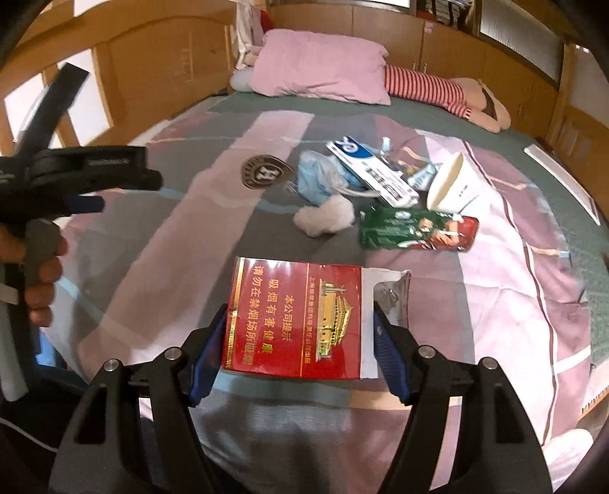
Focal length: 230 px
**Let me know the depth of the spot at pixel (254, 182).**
Maybe 0.33 meters.

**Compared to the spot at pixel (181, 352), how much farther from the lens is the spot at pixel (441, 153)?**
Looks like 0.33 meters.

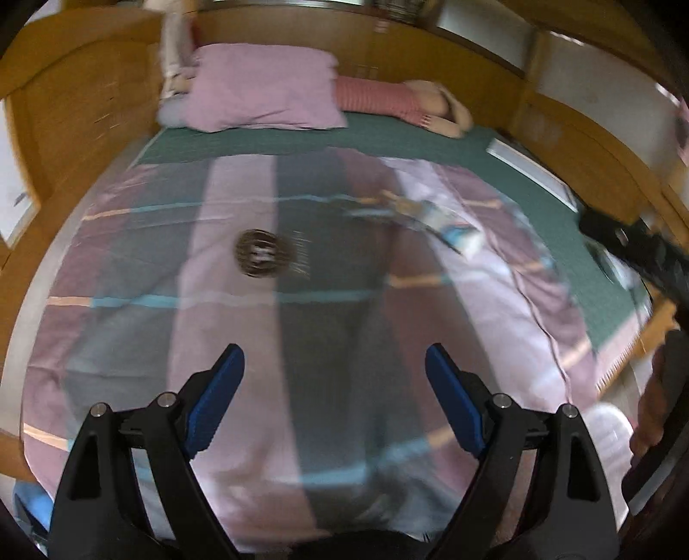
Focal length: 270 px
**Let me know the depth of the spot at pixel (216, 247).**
Maybe 0.35 meters.

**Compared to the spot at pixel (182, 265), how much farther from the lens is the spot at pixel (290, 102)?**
Looks like 0.33 meters.

